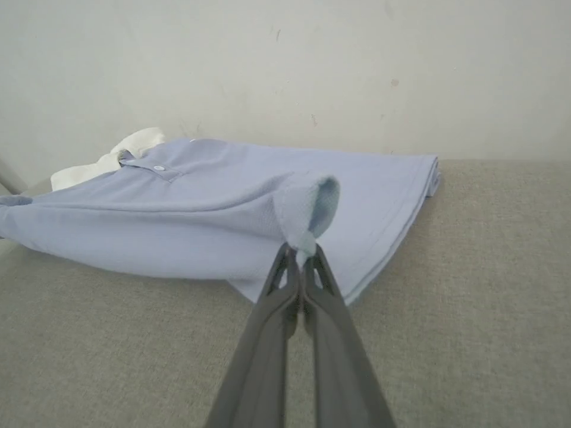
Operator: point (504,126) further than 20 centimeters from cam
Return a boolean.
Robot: True
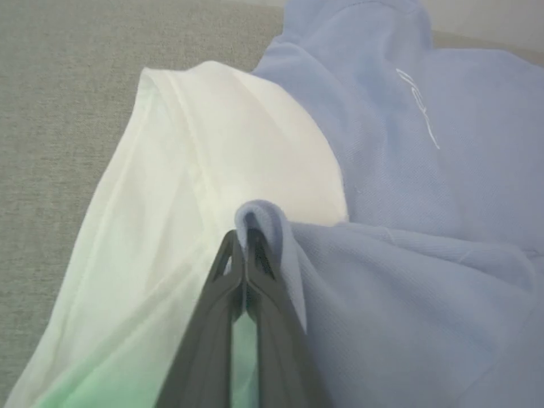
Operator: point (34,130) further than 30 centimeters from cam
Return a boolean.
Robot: False
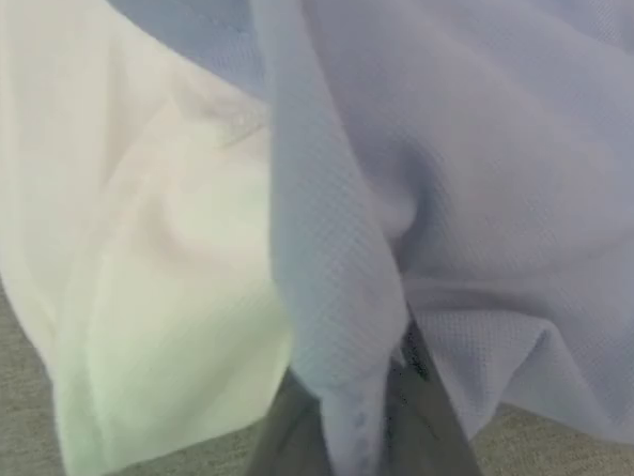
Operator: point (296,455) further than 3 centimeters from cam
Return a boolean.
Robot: True
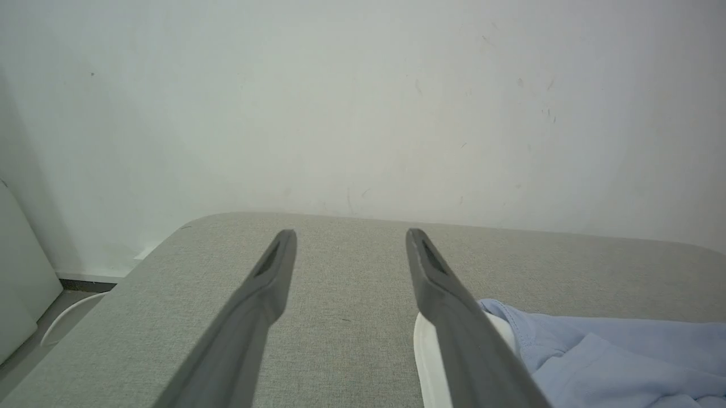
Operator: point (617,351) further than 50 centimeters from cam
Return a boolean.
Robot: False
